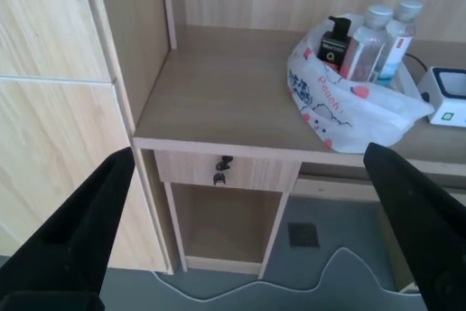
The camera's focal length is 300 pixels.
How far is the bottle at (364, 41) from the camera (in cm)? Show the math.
True size ≈ 5.0 cm
Edge pixels: (352, 36), (381, 49)
Size in the image = √((381 - 352)² + (49 - 36)²) = 32 px
Distance = focal length × true size / size in the image = 300 × 5.0 / 32 = 46.9 cm
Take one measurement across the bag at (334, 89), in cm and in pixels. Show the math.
True size ≈ 24.9 cm
Edge pixels: (292, 53), (396, 141)
Size in the image = √((396 - 292)² + (141 - 53)²) = 136 px
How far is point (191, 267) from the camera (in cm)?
101.2
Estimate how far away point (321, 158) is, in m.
0.511
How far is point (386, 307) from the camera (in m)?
0.979
